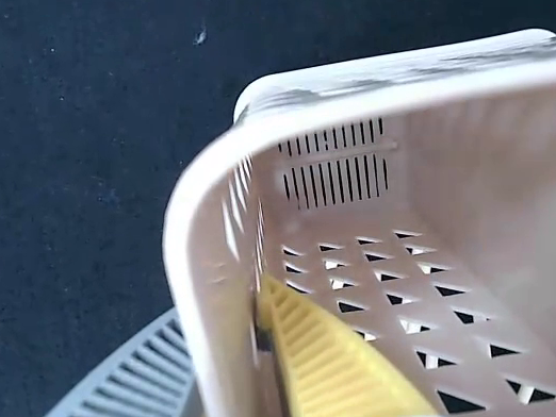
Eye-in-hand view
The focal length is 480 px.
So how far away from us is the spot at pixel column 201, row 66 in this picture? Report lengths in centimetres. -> ~25.3 centimetres
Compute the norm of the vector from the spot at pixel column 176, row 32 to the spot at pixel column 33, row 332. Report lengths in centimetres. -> ~18.9 centimetres
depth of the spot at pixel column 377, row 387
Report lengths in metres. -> ~0.089 metres
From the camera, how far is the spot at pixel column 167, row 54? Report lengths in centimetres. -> ~25.0 centimetres
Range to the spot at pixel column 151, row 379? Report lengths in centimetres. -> ~9.0 centimetres
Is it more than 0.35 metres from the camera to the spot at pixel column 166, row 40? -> no
